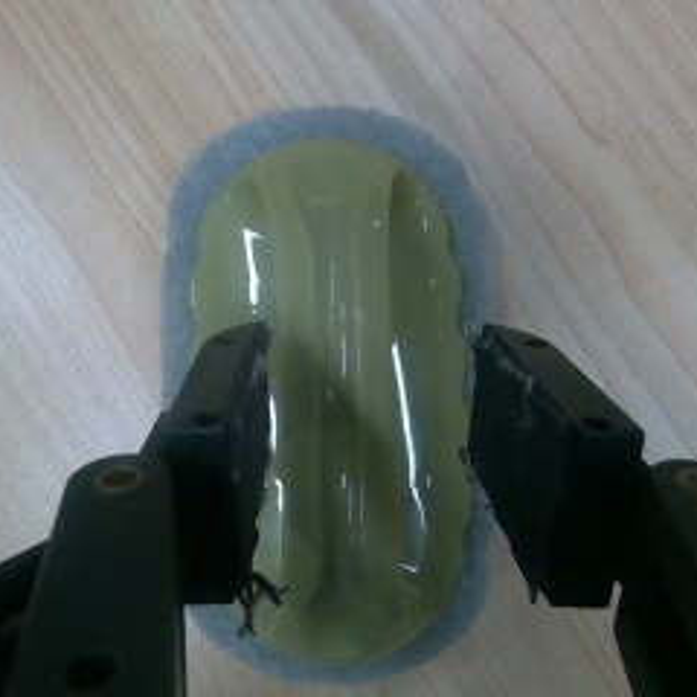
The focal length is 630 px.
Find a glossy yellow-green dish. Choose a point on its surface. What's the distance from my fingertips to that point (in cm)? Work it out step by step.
Where the fingertips would meet: pixel (359, 396), depth ≈ 11.2 cm
Glossy yellow-green dish: pixel (326, 262), depth ≈ 12.9 cm
Ahead = object depth − fingertip depth = 12.9 − 11.2 = 1.7 cm
Right of the fingertips ≈ -0.5 cm
Down from the fingertips ≈ -2.6 cm
Total distance = √(ahead² + right² + down²) = √(1.7² + (-0.5)² + (-2.6)²) = 3.1 cm
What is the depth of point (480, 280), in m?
0.16
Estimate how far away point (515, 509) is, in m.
0.09
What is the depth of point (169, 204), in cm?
17.0
